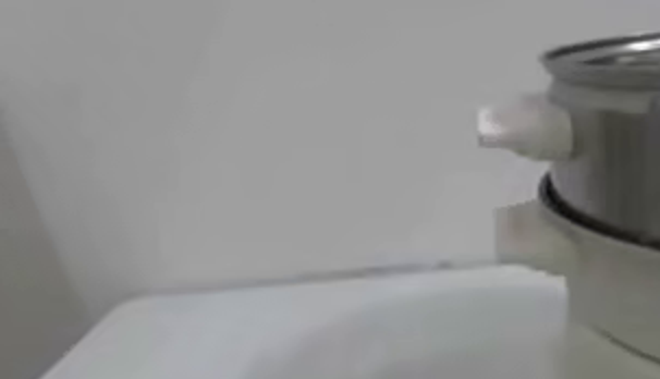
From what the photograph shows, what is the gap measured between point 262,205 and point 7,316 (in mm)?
302

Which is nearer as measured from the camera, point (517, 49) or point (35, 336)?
point (517, 49)

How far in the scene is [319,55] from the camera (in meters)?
0.69

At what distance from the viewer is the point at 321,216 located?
2.366 feet

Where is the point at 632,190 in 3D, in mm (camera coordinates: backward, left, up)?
(-293, -129, 0)

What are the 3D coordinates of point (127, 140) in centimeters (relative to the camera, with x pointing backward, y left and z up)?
(-73.2, 19.0, 4.4)

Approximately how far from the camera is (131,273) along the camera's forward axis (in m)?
0.76

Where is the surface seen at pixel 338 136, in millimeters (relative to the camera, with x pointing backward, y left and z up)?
(-700, -11, 50)

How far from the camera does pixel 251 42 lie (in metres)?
0.69

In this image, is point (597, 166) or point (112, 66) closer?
point (597, 166)

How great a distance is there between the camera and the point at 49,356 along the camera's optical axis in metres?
0.80

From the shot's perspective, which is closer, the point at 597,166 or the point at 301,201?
the point at 597,166

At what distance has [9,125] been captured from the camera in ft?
2.45

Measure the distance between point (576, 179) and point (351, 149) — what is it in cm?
37.9

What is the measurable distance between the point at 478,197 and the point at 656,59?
10.81 inches

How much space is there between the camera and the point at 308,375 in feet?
1.76

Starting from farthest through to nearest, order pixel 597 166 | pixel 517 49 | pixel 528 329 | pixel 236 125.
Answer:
pixel 236 125
pixel 517 49
pixel 528 329
pixel 597 166

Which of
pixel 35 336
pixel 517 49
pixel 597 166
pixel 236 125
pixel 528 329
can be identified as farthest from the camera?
pixel 35 336

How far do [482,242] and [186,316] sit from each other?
0.29 m

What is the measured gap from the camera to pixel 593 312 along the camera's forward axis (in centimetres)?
33.8

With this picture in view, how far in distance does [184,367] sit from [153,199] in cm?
21.3

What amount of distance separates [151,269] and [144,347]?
13.8 cm

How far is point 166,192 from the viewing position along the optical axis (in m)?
0.74
